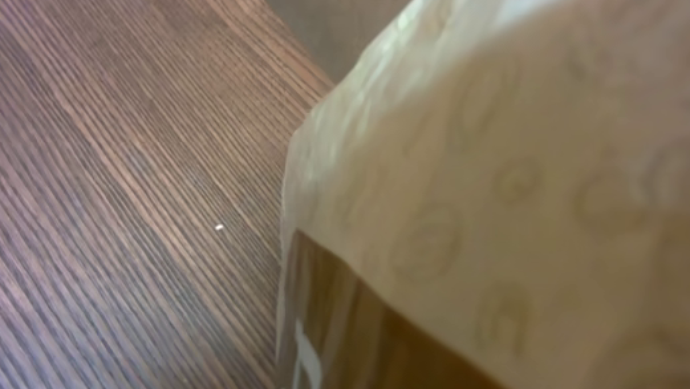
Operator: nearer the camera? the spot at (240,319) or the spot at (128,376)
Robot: The spot at (128,376)
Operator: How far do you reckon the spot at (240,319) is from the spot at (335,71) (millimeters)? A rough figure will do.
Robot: Approximately 196 millimetres
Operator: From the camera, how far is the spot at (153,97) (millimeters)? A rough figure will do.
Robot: Approximately 257 millimetres
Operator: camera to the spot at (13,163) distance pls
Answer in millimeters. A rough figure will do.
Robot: Approximately 210 millimetres
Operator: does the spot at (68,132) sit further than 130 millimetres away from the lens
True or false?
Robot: True
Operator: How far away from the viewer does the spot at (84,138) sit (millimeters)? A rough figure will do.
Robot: Approximately 230 millimetres
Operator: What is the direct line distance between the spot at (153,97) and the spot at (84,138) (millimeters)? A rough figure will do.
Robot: Approximately 46 millimetres
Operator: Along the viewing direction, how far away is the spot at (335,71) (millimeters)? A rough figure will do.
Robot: Approximately 326 millimetres
